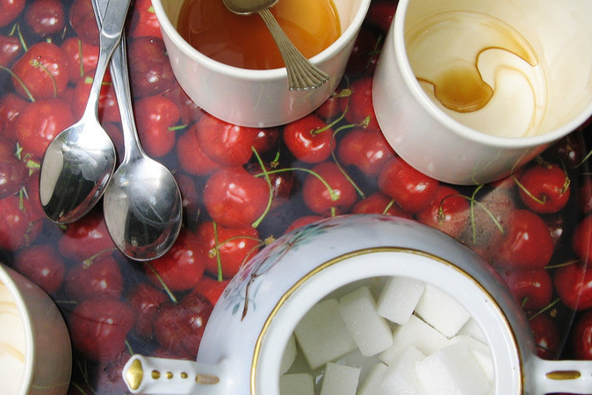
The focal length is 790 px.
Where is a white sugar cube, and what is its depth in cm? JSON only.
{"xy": [451, 377], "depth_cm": 25.9}
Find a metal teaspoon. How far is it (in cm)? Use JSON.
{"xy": [87, 136], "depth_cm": 32.7}
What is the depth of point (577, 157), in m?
0.34
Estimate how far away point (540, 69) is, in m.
0.33
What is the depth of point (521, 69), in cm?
33.2
